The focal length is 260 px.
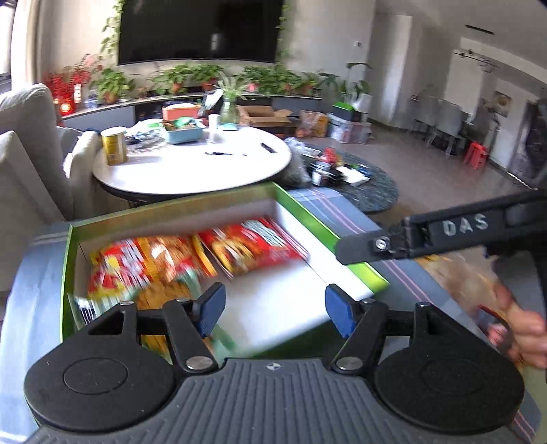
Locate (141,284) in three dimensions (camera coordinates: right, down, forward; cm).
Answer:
(-12.6, 5.3, 21.8)

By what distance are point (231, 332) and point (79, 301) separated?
141mm

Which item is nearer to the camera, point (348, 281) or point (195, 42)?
point (348, 281)

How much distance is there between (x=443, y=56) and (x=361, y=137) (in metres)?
3.408

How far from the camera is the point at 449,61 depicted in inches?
136.73

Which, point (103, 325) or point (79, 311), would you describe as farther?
point (79, 311)

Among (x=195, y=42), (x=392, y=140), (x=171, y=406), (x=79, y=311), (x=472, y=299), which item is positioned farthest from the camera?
(x=392, y=140)

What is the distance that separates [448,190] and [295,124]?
171.8 cm

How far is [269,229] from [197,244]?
9.2 centimetres

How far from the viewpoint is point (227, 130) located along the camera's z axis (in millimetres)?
1072

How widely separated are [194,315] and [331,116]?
2830 millimetres

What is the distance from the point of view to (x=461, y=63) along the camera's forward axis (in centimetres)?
327.2

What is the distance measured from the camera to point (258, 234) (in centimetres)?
31.1

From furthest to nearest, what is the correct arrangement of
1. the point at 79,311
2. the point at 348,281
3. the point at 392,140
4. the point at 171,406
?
the point at 392,140
the point at 348,281
the point at 79,311
the point at 171,406

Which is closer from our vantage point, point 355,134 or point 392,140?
point 355,134

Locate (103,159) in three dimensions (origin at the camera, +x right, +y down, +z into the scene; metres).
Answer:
(-0.598, -0.244, 0.731)

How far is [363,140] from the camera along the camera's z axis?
8.953 feet

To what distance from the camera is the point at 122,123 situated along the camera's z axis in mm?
1731

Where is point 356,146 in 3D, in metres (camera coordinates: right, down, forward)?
(0.914, -0.918, 2.631)

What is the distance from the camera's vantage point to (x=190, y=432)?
36mm

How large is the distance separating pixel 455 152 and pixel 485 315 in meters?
4.557

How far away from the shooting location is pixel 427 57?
320.4 cm

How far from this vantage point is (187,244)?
281 millimetres
